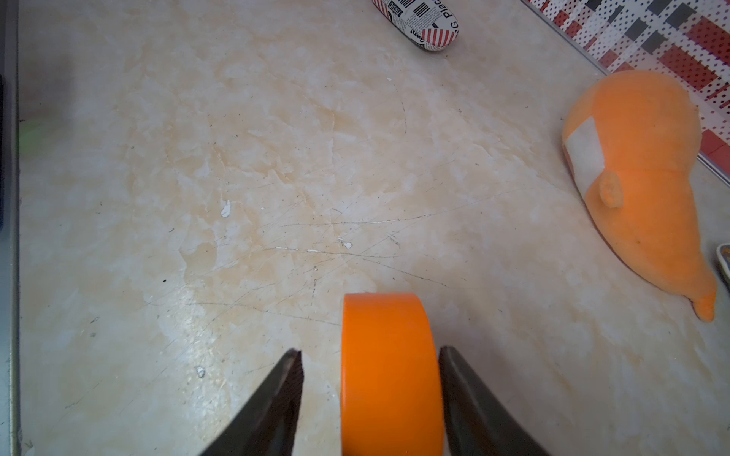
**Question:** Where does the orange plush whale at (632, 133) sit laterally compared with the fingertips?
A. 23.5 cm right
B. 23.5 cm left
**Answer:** A. 23.5 cm right

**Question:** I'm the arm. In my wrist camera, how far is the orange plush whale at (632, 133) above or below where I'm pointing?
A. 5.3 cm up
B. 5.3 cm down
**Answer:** A. 5.3 cm up

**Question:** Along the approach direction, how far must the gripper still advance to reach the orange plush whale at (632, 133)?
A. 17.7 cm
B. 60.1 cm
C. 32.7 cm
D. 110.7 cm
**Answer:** A. 17.7 cm

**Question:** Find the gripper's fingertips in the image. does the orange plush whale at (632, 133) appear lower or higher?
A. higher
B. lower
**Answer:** A. higher

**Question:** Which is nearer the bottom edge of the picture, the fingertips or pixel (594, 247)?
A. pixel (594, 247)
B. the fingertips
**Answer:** B. the fingertips

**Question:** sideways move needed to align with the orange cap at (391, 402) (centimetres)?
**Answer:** 0.7 cm right.

